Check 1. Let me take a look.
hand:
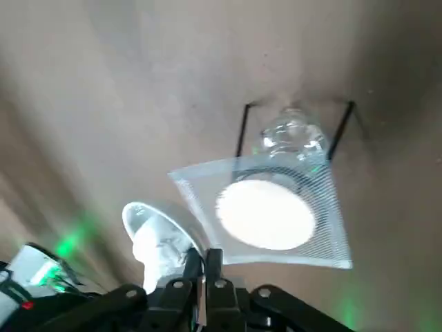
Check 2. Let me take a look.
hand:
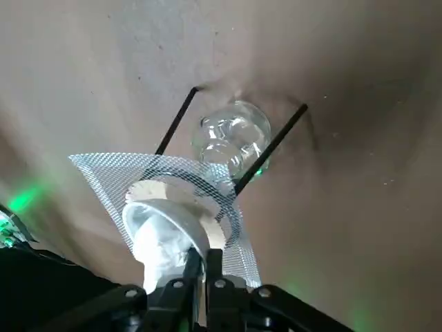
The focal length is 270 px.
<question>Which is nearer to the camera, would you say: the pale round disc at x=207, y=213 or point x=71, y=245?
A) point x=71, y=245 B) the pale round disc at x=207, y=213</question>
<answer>B</answer>
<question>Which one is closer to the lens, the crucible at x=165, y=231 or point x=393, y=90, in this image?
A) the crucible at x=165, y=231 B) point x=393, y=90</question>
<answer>A</answer>
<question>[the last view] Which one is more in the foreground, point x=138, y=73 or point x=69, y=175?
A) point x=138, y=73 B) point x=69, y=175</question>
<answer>A</answer>
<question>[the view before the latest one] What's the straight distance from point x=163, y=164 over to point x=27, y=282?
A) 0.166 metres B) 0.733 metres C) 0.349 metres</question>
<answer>B</answer>
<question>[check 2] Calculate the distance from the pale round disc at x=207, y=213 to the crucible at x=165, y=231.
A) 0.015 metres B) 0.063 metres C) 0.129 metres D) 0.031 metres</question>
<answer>D</answer>
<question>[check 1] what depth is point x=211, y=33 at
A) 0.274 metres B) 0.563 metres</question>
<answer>A</answer>
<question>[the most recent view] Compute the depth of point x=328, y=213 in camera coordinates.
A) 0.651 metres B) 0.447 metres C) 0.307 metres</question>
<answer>C</answer>
